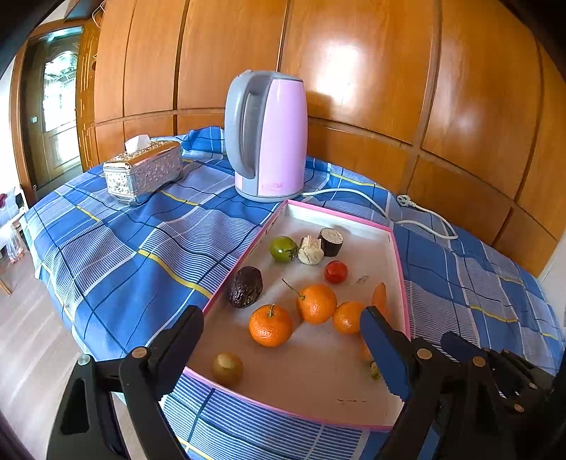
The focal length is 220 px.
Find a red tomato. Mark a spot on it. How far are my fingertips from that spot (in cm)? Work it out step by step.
Where the fingertips would meet: pixel (280, 303), depth ~ 13.1 cm
Red tomato: pixel (336, 271), depth ~ 24.7 cm
Ahead = object depth - fingertip depth = 24.7 - 13.1 = 11.6 cm
Right of the fingertips ~ 6.5 cm
Down from the fingertips ~ -0.5 cm
Straight-line distance = sqrt(ahead**2 + right**2 + down**2) = sqrt(11.6**2 + 6.5**2 + (-0.5)**2) = 13.3 cm
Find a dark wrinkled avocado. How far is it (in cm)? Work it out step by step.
Pixel: (246, 287)
Opposite edges: (235, 308), (256, 267)
Size in pixels = sqrt((256 - 235)**2 + (308 - 267)**2) = 46 px
Real size ~ 4.4 cm
Distance = focal length * real size / size in pixels = 220 * 4.4 / 46 = 21.0 cm
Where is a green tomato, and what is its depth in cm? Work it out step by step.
Pixel: (283, 248)
Opposite edges: (269, 249), (297, 249)
Size in pixels = 297 - 269 = 28 px
Real size ~ 3.4 cm
Distance = focal length * real size / size in pixels = 220 * 3.4 / 28 = 26.7 cm
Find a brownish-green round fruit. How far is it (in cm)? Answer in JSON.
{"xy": [227, 369], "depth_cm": 14.0}
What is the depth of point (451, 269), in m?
0.317
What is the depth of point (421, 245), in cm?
34.2
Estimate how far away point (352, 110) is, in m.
0.436
